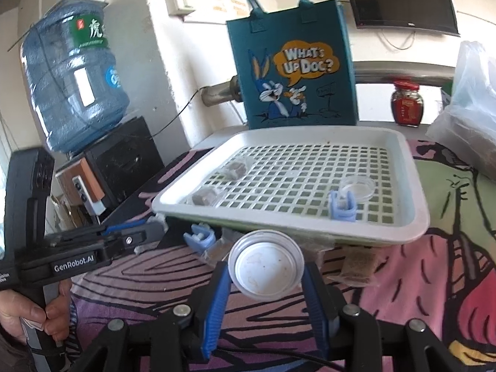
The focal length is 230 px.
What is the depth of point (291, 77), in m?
0.43
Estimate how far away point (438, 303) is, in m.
0.12
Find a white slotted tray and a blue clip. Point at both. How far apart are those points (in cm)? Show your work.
White slotted tray: at (301, 164), depth ≈ 32.1 cm
Blue clip: at (202, 239), depth ≈ 23.4 cm
Gap in the image plane ≈ 15.3 cm
Depth gap = 32.1 - 23.4 = 8.7 cm
Straight-line distance = sqrt(gap in the image plane^2 + depth gap^2) = sqrt(15.3^2 + 8.7^2) = 17.6 cm
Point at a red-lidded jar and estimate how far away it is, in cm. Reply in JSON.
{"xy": [405, 101], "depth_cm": 38.3}
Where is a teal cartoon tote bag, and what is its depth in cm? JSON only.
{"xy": [292, 56], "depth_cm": 40.2}
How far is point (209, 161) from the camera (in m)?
0.36
